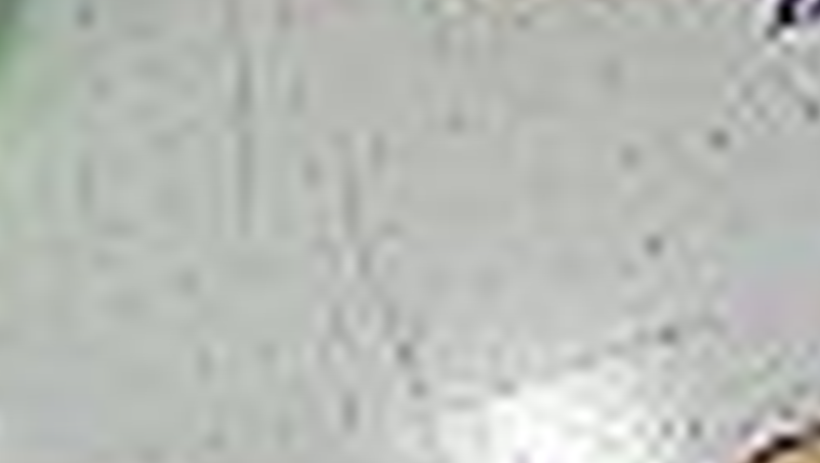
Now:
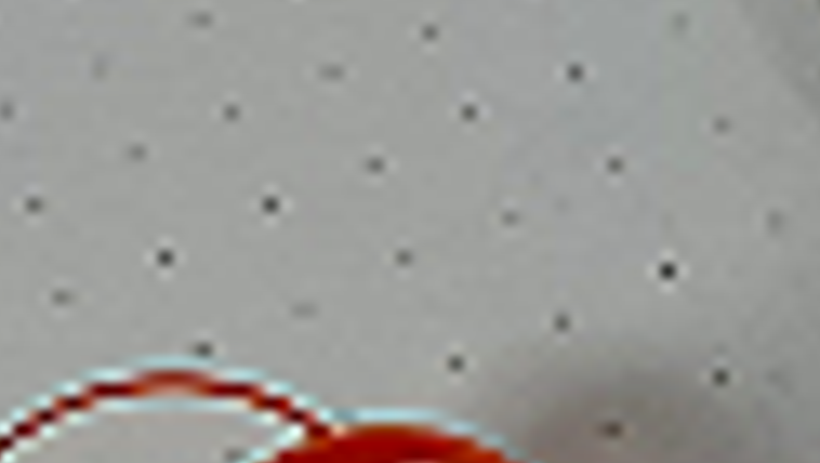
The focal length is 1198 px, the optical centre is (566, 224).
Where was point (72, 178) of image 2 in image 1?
out of view
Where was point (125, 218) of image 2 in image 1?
out of view
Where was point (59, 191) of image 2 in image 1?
out of view
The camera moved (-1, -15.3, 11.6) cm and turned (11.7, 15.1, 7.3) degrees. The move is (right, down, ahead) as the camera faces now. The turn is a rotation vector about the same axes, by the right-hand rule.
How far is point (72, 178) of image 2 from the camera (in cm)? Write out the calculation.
Same point in image 1: out of view, so can't triangulate
Estimated depth ≈ 28.5 cm
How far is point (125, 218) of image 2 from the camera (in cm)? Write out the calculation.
Same point in image 1: out of view, so can't triangulate
Estimated depth ≈ 28.0 cm
